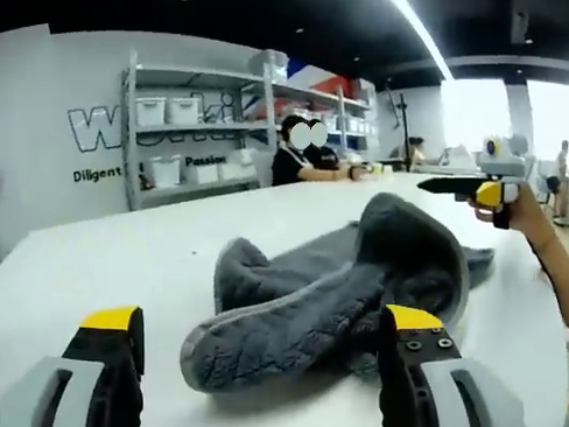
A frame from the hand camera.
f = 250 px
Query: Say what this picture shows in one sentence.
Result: A rumpled dark grey cloth lies on a white surface in front of a gripper with yellow-tipped jaws, with shelves and people in the background.
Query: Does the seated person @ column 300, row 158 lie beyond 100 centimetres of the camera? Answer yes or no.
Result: Yes.
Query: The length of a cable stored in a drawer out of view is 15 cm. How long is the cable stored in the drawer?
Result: The cable in the drawer is 15 cm long.
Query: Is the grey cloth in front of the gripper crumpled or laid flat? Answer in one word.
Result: Crumpled
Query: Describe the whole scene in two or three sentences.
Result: A dark grey cloth sits in a heap on a large white work surface, with yellow and black gripper jaws in the foreground and a hand holding another yellow and black device on the right. Behind it are people and metal shelves holding white bins, next to a white wall with lettering on it. Bright windows and a strip light illuminate the room.
